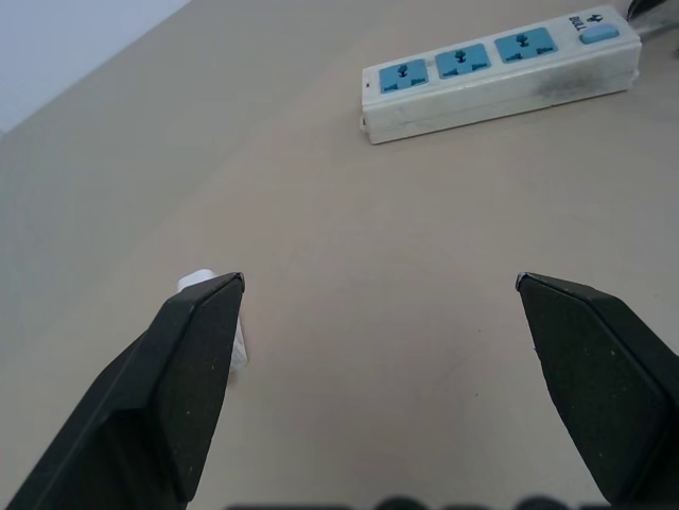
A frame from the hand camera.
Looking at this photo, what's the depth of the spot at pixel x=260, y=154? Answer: 0.343 m
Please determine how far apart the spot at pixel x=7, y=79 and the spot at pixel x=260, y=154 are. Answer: 0.440 m
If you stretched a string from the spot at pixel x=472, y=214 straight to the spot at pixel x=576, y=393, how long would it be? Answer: 0.174 m
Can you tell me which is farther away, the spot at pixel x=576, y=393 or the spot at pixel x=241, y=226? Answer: the spot at pixel x=241, y=226
